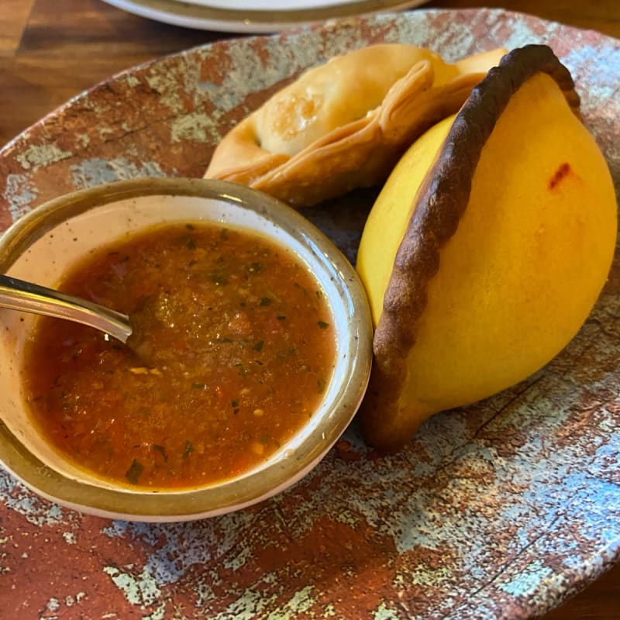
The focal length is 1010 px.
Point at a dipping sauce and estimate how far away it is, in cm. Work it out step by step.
Pixel: (195, 360)
Edges: (35, 421), (323, 297)
Size in the image = sqrt((323 - 35)^2 + (421 - 297)^2) = 314 px
True size ≈ 8.5 cm
Depth = focal length * true size / size in the image = 1010 * 8.5 / 314 = 27.3 cm
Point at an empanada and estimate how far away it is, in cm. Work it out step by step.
Pixel: (483, 246)
Edges: (397, 448), (564, 67)
Size in the image = sqrt((564 - 397)^2 + (448 - 67)^2) = 416 px
True size ≈ 11.1 cm
Depth = focal length * true size / size in the image = 1010 * 11.1 / 416 = 26.9 cm
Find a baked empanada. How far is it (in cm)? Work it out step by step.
Pixel: (346, 122)
Edges: (207, 176), (504, 50)
Size in the image = sqrt((504 - 207)^2 + (176 - 50)^2) = 323 px
True size ≈ 10.5 cm
Depth = focal length * true size / size in the image = 1010 * 10.5 / 323 = 32.8 cm
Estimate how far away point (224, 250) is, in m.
0.30
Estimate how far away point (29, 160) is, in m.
0.35
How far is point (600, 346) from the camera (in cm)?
30.0
